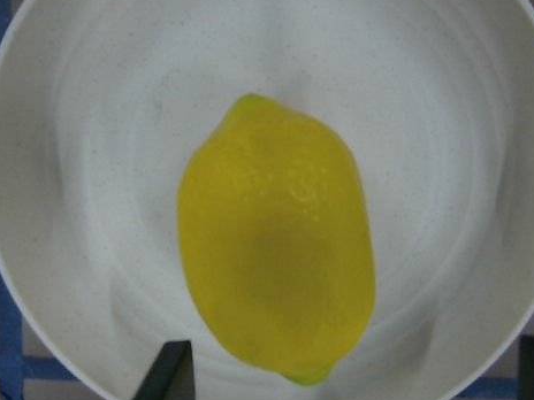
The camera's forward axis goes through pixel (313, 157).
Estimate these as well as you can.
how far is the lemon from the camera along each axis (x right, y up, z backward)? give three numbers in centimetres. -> -1.1, -1.9, -14.3
